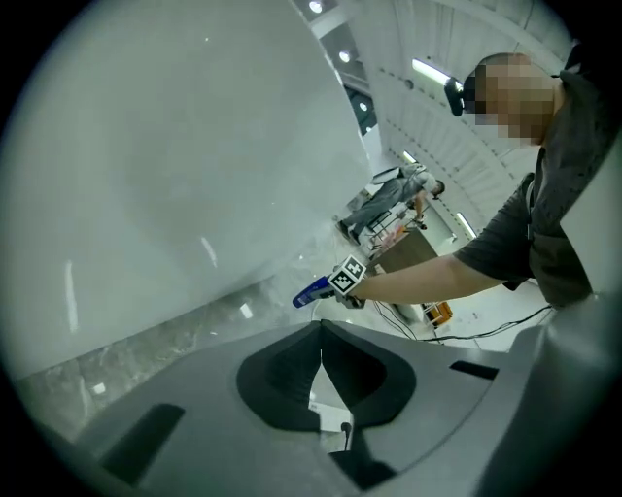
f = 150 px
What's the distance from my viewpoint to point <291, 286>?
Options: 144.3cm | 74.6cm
74.6cm

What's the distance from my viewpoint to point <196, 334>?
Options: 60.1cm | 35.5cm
35.5cm

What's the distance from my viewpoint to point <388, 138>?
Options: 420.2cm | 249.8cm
420.2cm

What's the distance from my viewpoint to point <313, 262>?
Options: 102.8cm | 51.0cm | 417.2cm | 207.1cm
102.8cm

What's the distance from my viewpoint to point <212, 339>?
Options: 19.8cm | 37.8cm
37.8cm

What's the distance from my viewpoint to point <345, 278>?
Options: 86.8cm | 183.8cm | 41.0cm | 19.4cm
41.0cm

